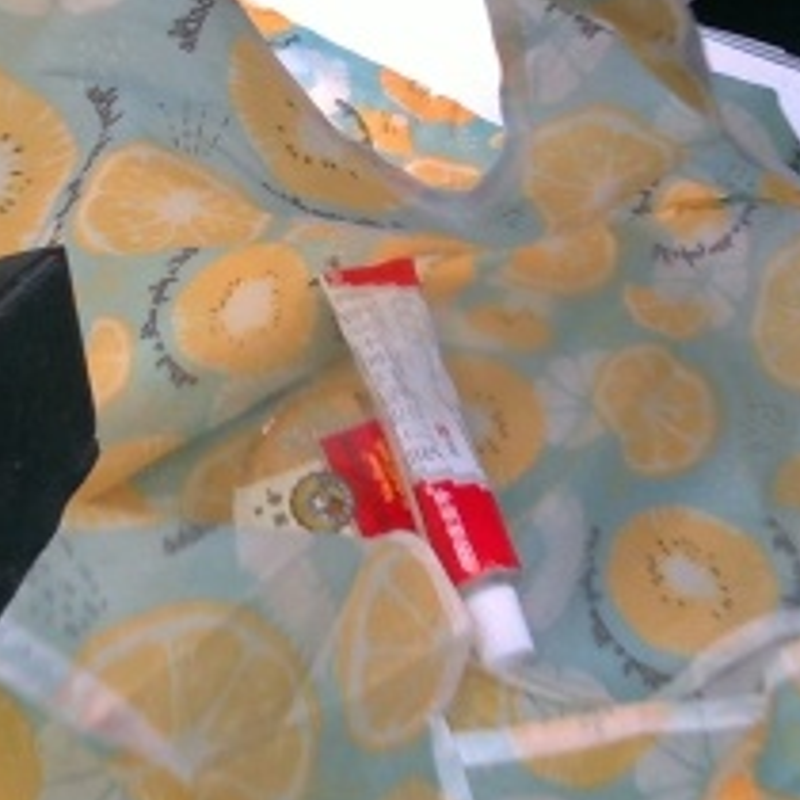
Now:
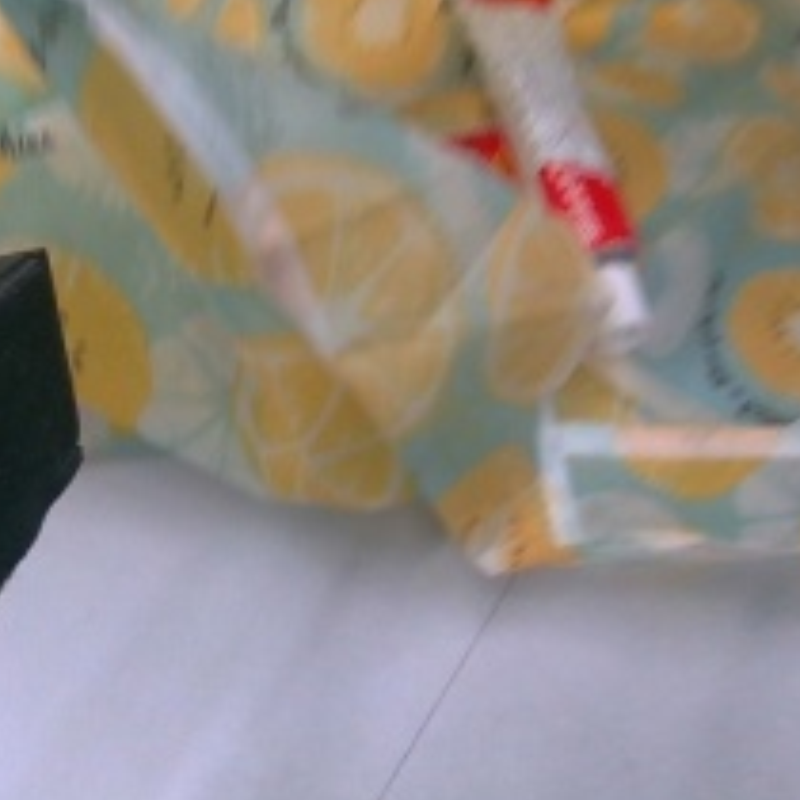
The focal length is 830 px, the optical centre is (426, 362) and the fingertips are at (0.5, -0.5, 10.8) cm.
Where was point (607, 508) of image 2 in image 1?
out of view
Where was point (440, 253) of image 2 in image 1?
[284, 654]
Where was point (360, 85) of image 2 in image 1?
[235, 374]
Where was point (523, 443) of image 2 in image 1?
[417, 773]
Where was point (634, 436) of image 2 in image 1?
[529, 733]
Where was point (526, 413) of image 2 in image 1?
[415, 741]
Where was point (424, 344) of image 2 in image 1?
[283, 740]
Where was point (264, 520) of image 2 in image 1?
out of view
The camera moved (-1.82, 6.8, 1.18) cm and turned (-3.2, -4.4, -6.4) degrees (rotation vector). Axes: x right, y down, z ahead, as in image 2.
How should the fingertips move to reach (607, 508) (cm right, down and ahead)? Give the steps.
In image 1: out of view, so can't triangulate
Estimated depth ≈ 19.4 cm
Right of the camera = (x - centre x) * depth / focal length = (607 - 426) * 19.4 / 830 = 4.2 cm
Down from the camera = (y - centre y) * depth / focal length = (508 - 362) * 19.4 / 830 = 3.4 cm
Offset = (right, down, depth) - fingertips = (4.2, 3.4, 19.4) - (0.5, -0.5, 10.8) = (3.7, 3.9, 8.6) cm
If I closed now, would that point be between the fingertips? no
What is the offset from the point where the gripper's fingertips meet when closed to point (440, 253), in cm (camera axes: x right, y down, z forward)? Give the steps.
In image 1: (284, 654)
Lens distortion: small
Without the rotation = (284, 654) rotated by (3.2, 4.4, 6.4) degrees = (323, 586)
Shift in y = 586 - 253 = 333 px
Pixels from centre = 586 - 362 = 224 px
Depth = (focal length * move down - pixels from centre * move ahead) / shift = (830 * 6.8 - 224 * 1.18) / 333 = (5644 - 264.32) / 333 = 5379.68 / 333 = 16.2 cm
Right of the camera = (x - centre x) * depth / focal length = (440 - 426) * 16.2 / 830 = 0.3 cm
Down from the camera = (y - centre y) * depth / focal length = (253 - 362) * 16.2 / 830 = -2.1 cm
Offset = (right, down, depth) - fingertips = (0.3, -2.1, 16.2) - (0.5, -0.5, 10.8) = (-0.2, -1.6, 5.4) cm
If I closed now, would that point be between the fingertips? no
